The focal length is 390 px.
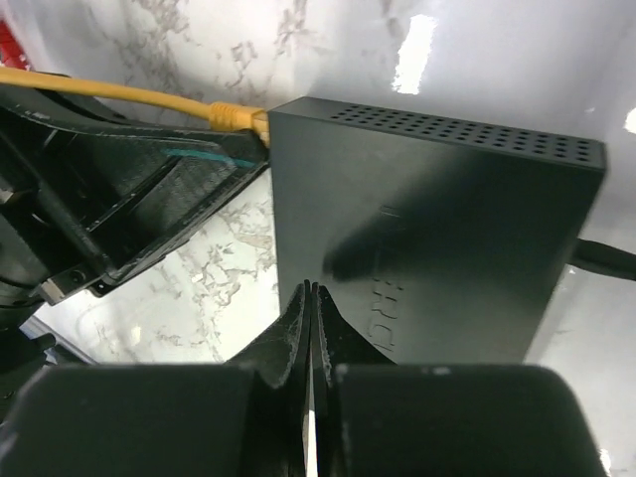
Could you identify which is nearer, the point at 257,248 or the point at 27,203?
the point at 27,203

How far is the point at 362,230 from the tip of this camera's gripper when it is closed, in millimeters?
34

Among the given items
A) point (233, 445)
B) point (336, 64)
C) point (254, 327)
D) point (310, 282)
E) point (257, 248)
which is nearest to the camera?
point (233, 445)

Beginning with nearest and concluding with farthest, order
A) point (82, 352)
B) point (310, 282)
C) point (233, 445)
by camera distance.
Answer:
1. point (233, 445)
2. point (310, 282)
3. point (82, 352)

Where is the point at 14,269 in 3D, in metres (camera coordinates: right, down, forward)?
(-0.139, 0.014, 0.177)

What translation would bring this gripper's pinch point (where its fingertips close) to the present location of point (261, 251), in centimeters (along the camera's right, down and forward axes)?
(-2.7, -1.4, 5.8)

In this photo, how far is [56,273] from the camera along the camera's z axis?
0.503 feet

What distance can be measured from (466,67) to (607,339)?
0.106 metres

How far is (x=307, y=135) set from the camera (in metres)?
0.126

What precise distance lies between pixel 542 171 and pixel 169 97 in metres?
0.138

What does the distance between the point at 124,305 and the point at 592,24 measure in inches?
14.00

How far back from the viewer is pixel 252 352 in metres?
0.084

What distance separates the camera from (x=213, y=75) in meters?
0.167

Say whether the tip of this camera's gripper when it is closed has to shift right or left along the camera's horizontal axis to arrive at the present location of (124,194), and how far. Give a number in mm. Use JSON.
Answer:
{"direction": "left", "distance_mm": 79}

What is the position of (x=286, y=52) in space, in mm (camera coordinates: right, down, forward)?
(-11, -70, 144)

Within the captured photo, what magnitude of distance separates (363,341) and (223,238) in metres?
0.146

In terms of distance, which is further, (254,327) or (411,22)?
(254,327)

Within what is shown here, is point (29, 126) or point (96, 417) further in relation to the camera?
point (29, 126)

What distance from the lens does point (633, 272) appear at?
4.71 inches

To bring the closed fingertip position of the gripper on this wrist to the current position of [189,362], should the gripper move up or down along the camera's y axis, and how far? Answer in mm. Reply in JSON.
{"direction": "down", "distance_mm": 83}

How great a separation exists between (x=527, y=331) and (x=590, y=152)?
56mm

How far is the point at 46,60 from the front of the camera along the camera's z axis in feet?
0.731

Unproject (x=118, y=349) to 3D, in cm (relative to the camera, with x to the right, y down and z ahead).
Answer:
(-20.6, 11.4, 40.2)

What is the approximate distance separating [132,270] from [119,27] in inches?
4.57

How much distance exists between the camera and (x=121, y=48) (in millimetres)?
188

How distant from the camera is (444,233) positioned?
117 millimetres

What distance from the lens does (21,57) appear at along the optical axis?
23.0 cm
